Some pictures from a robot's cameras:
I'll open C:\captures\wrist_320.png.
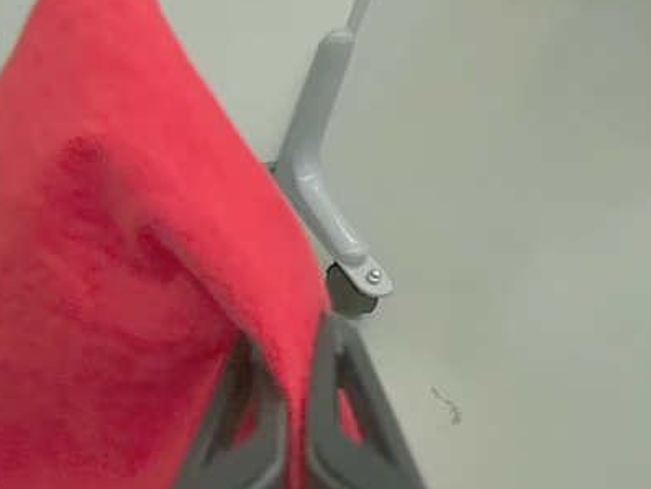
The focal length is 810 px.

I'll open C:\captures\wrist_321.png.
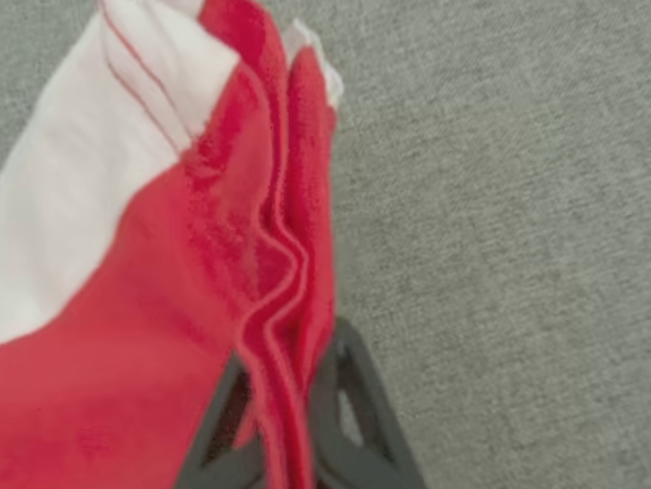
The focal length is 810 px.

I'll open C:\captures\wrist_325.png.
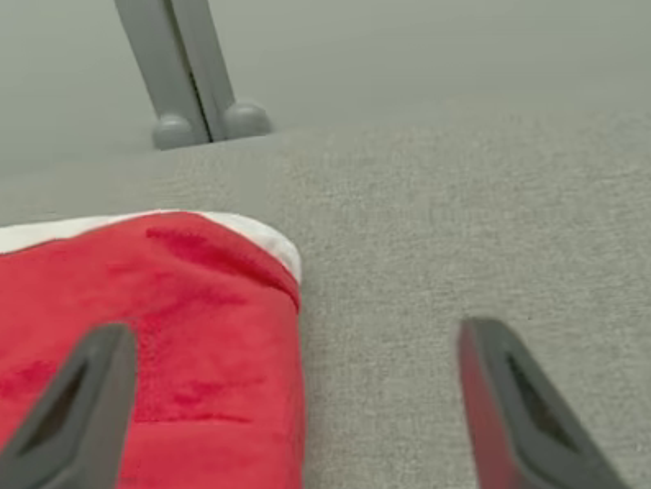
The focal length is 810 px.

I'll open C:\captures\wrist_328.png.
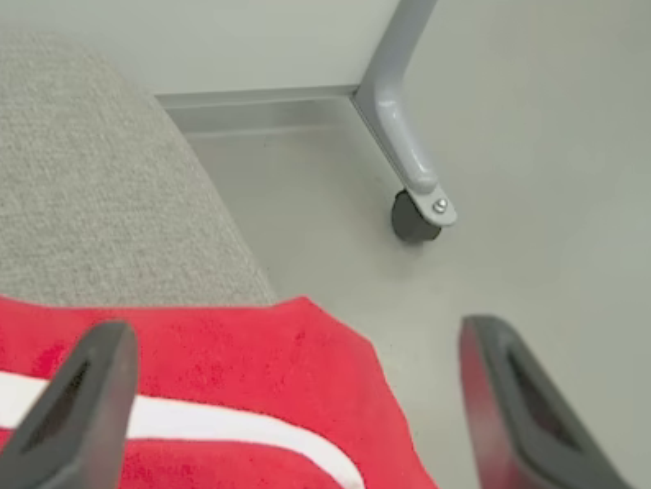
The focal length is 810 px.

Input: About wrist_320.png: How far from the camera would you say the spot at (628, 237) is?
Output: 1.26m from the camera.
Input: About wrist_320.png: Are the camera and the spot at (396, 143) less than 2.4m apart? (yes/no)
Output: yes
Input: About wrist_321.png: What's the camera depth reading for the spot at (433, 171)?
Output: Looks like 0.18m.
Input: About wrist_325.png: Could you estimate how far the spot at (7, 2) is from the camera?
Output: The camera is 0.67m from the spot at (7, 2).
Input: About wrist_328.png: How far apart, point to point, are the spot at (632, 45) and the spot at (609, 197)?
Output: I'd say 0.45m.
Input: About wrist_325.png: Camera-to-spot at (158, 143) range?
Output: It's 0.74m away.
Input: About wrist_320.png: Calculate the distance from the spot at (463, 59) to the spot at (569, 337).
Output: The distance is about 0.67m.
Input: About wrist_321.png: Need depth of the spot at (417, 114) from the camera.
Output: Maybe 0.19m.
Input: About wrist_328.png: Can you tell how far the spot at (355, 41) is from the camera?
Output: 0.90m from the camera.
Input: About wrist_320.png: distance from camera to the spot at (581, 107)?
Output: Depth: 1.53m.
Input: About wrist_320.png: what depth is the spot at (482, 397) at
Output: It's roughly 0.90m from the lens.
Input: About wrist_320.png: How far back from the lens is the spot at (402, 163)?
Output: Roughly 1.20m.
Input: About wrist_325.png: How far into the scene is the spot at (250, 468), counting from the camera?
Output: That's 0.22m.
